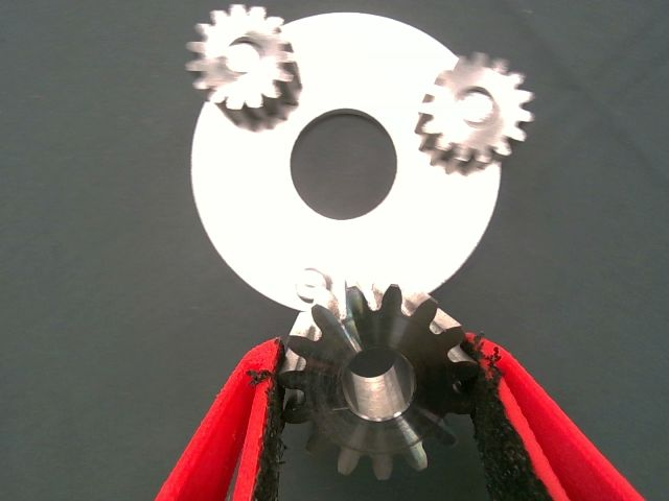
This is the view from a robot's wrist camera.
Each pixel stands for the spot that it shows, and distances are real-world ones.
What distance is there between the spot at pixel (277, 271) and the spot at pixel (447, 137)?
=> 0.095 m
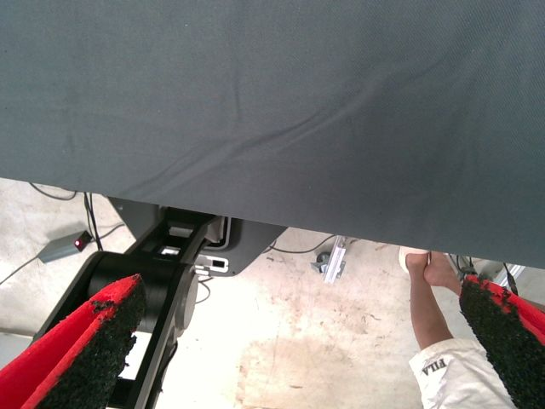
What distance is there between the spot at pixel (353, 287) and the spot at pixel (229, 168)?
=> 1.267 m
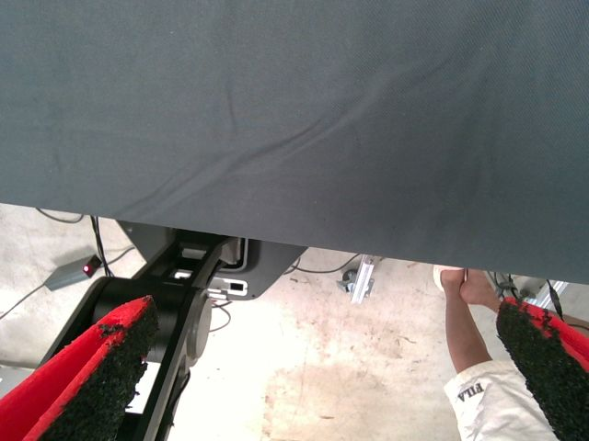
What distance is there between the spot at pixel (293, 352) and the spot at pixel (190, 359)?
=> 1.030 m
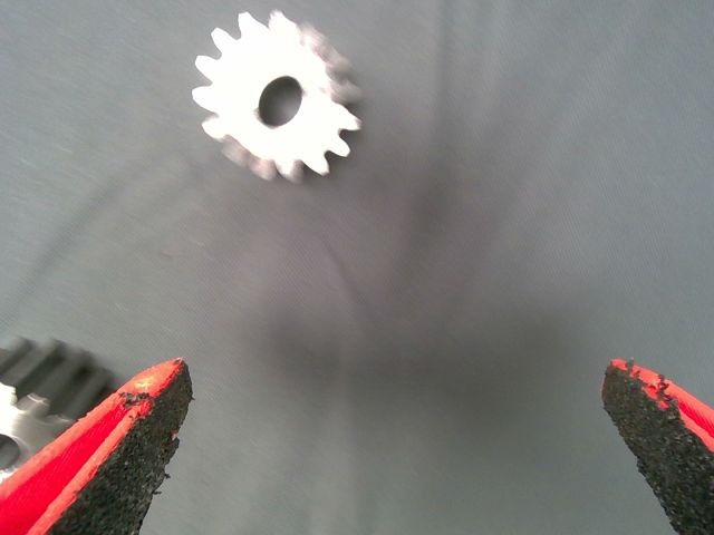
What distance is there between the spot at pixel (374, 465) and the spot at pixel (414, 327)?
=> 0.068 m
